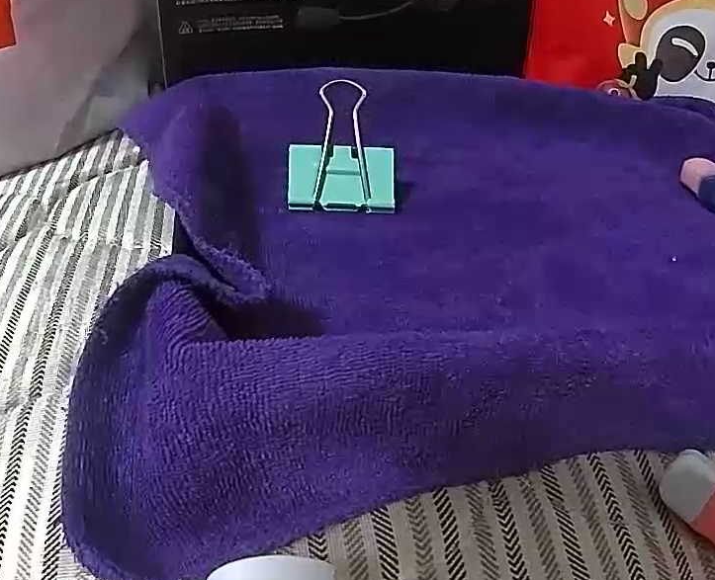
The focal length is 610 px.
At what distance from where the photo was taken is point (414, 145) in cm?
29.0

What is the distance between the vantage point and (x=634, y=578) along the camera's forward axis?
126 millimetres

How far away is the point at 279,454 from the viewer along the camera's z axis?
4.86 inches

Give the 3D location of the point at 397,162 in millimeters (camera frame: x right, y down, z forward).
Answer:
(19, -60, 278)

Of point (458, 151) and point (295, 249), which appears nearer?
point (295, 249)

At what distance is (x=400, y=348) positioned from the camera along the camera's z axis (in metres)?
0.128

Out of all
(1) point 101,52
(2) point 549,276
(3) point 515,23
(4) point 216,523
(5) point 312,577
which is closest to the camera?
(5) point 312,577

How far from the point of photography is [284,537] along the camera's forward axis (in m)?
0.126

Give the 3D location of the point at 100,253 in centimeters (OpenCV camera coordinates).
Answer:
(-9.8, -1.8, 22.2)

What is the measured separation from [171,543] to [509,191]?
0.688ft

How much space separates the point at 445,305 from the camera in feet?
0.636

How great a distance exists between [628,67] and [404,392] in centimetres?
30.4

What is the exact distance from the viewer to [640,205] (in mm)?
277

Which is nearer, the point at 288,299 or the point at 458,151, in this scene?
the point at 288,299

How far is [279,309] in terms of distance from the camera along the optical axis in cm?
18.6

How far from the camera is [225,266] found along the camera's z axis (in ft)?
0.517

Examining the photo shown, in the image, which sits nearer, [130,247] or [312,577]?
[312,577]

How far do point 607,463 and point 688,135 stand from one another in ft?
0.862

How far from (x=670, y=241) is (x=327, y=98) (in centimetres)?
17.0

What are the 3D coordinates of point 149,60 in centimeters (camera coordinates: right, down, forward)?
(-11.2, -13.9, 32.0)

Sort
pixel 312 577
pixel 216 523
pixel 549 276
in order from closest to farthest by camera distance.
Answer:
pixel 312 577, pixel 216 523, pixel 549 276

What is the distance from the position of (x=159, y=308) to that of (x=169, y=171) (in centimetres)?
8.1

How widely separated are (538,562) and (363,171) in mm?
159
